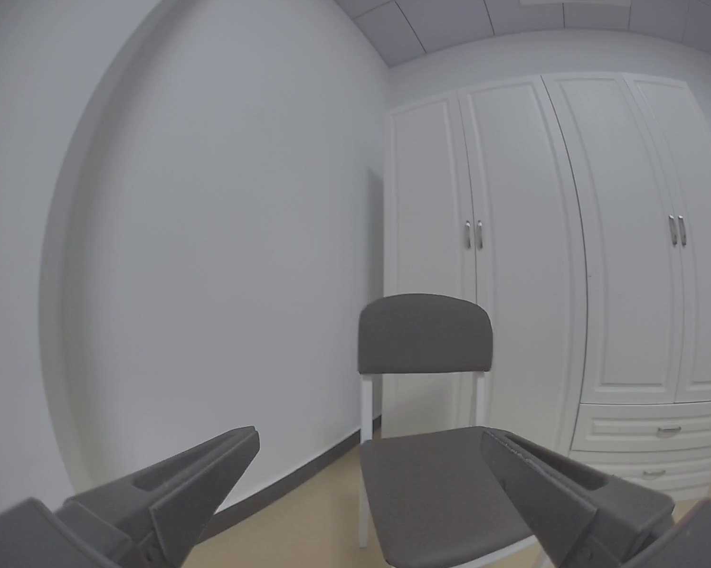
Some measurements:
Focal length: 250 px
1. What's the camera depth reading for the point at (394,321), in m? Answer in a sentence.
The point at (394,321) is at a depth of 0.595m.
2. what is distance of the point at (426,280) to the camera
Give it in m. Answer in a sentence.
The camera is separated from the point at (426,280) by 0.975m.
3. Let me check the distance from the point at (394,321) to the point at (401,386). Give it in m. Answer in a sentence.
The point at (394,321) and the point at (401,386) are 0.529m apart.
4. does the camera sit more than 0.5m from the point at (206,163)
Yes.
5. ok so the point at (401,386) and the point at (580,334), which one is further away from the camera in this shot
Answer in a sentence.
Comparing how far the point at (401,386) and the point at (580,334) are from the camera, the farther is the point at (401,386).
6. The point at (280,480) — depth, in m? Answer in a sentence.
The depth at the point at (280,480) is 0.754m.
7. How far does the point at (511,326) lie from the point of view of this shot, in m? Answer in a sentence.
From where the picture was taken, the point at (511,326) is about 0.769m away.
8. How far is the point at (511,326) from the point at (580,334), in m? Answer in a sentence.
The segment joining the point at (511,326) and the point at (580,334) has a length of 0.248m.
